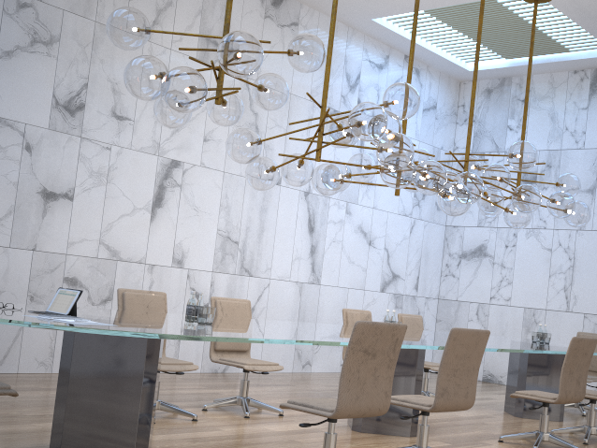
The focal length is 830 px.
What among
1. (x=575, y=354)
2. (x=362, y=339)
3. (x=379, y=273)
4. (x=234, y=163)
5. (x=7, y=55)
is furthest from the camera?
(x=379, y=273)

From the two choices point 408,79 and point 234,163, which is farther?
point 234,163

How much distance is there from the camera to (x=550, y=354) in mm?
8959

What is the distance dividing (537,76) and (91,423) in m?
10.3

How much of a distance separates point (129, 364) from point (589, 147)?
943cm

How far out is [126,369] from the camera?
4.93 metres

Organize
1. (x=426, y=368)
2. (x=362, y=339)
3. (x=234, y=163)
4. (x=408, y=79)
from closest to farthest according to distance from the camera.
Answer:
(x=362, y=339) < (x=408, y=79) < (x=426, y=368) < (x=234, y=163)

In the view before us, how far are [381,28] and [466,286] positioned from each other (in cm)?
445

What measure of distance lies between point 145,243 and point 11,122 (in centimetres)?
201

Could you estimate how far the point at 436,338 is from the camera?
7.43m

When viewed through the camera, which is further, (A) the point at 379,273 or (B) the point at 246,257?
(A) the point at 379,273

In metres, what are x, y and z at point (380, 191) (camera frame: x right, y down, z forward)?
(1.26, -0.50, 12.69)

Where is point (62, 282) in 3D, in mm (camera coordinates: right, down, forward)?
(-2467, 622, 8861)

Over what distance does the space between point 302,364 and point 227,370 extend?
4.53ft

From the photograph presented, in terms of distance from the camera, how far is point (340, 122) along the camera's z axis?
7.01 meters

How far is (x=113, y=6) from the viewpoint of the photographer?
9248 mm

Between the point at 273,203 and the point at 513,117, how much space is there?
471 centimetres

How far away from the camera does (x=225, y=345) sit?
24.8 ft

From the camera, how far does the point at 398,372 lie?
693cm

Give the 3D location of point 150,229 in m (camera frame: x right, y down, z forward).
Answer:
(-1.69, 0.07, 9.65)

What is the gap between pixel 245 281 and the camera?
10.7m

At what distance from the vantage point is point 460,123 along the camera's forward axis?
14082mm

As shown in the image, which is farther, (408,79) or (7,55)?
(7,55)
